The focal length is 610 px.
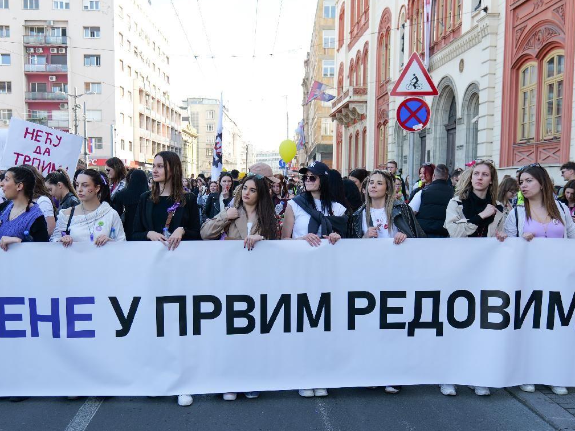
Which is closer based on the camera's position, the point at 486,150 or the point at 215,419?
the point at 215,419

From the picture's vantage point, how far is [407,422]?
4391mm

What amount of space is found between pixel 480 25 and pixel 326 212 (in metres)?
14.6

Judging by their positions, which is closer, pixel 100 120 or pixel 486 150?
pixel 486 150

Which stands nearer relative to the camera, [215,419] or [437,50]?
[215,419]

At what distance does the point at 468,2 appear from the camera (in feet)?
62.2

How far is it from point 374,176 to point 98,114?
67.3 meters

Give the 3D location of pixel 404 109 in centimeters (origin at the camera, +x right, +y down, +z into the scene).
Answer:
(165, -149, 867)

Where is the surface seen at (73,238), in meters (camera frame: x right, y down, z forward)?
(-1.73, 0.19, 4.86)

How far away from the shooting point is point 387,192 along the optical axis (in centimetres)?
536

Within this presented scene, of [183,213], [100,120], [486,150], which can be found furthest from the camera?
[100,120]

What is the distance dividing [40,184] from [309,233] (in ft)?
8.67

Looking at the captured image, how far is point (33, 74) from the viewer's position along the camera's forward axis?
6761 centimetres

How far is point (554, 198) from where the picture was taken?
5.35 metres

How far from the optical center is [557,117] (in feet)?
47.7

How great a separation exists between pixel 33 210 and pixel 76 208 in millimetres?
343

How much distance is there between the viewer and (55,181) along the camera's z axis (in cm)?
725

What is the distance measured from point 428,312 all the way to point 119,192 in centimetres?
395

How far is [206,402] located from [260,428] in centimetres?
68

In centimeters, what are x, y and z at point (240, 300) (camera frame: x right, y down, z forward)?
(-37, 68, 482)

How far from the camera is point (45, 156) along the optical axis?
28.9 feet

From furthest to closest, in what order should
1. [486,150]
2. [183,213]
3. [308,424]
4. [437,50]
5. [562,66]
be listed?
[437,50], [486,150], [562,66], [183,213], [308,424]

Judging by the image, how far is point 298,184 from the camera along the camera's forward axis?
17992mm
